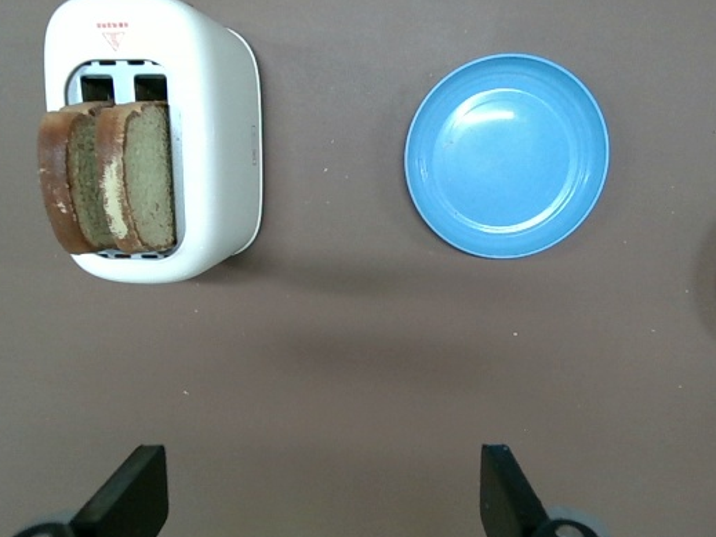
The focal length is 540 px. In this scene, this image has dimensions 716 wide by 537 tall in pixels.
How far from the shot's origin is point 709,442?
600 mm

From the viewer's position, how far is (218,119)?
1.362ft

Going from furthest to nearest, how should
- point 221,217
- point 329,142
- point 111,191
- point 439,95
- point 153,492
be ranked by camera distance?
point 329,142 > point 439,95 > point 221,217 > point 111,191 > point 153,492

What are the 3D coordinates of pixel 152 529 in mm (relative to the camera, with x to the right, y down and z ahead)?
(-54, 69, 142)

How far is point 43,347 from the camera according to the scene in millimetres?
622

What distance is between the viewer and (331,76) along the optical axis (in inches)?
21.08

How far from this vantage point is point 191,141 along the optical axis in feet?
1.310

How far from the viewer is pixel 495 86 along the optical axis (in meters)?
0.518

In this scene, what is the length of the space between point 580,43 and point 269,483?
0.591 m

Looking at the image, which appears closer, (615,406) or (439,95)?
(439,95)

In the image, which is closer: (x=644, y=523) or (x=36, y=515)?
(x=644, y=523)

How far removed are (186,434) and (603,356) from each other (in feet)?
1.589

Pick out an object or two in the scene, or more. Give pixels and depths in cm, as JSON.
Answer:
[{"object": "toaster", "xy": [207, 152], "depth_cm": 40.7}]

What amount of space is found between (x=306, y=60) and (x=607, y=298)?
0.402 metres

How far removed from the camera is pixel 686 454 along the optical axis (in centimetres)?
60.5

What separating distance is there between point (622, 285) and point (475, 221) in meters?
0.175

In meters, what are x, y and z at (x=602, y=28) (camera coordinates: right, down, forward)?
(0.238, -0.234, 0.511)

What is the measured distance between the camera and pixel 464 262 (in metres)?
0.571
